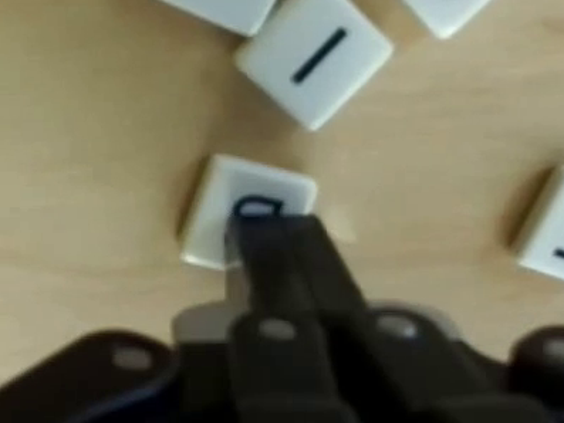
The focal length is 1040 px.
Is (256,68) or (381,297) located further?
(381,297)

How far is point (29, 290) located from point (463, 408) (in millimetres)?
84

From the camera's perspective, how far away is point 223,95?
16.4 cm

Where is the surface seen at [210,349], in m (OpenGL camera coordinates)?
(-0.009, -0.018, -0.134)

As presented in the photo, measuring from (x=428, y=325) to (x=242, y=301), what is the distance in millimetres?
27

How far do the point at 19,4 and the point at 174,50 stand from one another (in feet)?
0.082

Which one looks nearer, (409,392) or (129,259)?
(409,392)

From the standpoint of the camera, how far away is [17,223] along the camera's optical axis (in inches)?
6.42

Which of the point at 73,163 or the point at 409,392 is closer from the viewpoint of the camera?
the point at 409,392

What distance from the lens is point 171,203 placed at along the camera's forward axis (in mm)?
170

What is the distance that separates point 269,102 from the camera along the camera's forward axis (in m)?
0.167

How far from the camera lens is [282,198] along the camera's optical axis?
0.175m

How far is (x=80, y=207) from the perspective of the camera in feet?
0.543

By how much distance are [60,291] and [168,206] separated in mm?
23

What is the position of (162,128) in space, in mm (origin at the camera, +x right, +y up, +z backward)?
(-19, 13, -164)

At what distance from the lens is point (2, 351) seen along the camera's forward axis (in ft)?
0.567

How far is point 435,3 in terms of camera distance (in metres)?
0.164

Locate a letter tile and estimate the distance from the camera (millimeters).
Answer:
(232,193), 172 millimeters
